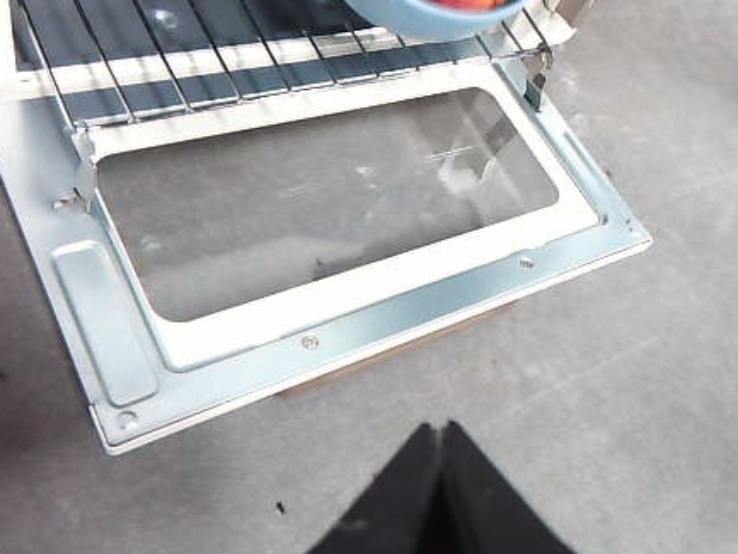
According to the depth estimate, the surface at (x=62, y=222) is 12.8 inches from the camera.
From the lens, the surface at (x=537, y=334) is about 16.3 inches away.
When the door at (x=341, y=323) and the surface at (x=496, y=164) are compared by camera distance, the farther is the surface at (x=496, y=164).
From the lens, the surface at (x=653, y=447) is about 15.6 inches away.
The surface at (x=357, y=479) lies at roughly 13.6 inches from the camera.
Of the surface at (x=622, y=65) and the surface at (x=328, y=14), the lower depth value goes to the surface at (x=328, y=14).
